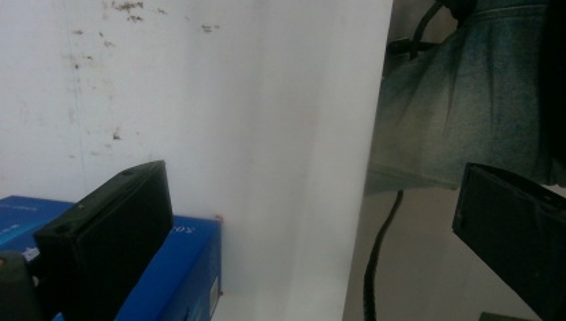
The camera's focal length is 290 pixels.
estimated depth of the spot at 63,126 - 30 cm
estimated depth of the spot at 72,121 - 30 cm
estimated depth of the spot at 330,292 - 33 cm
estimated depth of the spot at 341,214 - 30 cm
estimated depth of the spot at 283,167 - 29 cm
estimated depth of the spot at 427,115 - 39 cm
